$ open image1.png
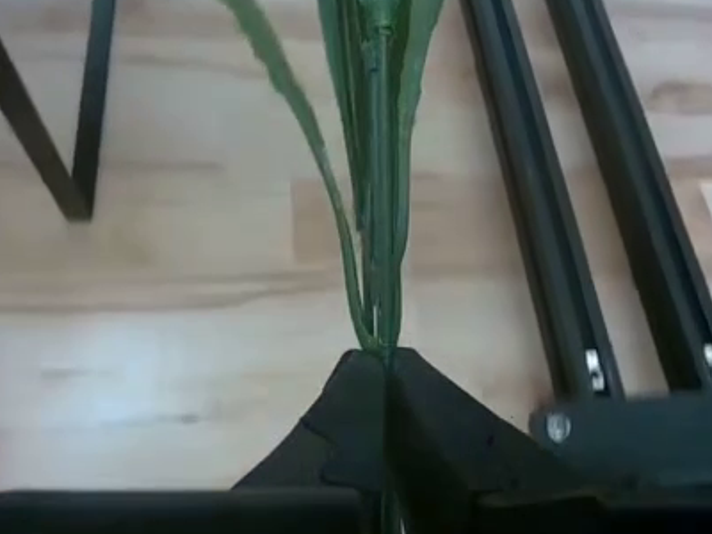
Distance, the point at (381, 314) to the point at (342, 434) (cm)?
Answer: about 4.2 cm
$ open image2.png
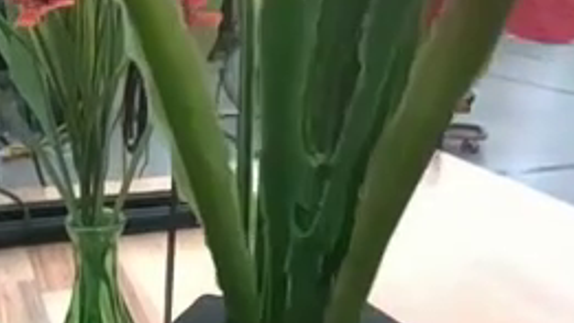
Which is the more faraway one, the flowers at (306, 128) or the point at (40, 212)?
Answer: the point at (40, 212)
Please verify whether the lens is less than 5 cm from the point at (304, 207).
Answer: no
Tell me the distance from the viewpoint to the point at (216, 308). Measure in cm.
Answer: about 9.6 cm
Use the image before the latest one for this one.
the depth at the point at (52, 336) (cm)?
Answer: about 22.7 cm
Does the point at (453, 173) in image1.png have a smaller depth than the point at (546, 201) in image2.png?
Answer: yes
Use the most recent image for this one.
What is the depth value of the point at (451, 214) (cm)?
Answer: about 39.8 cm
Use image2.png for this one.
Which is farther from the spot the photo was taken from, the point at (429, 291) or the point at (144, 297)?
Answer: the point at (144, 297)
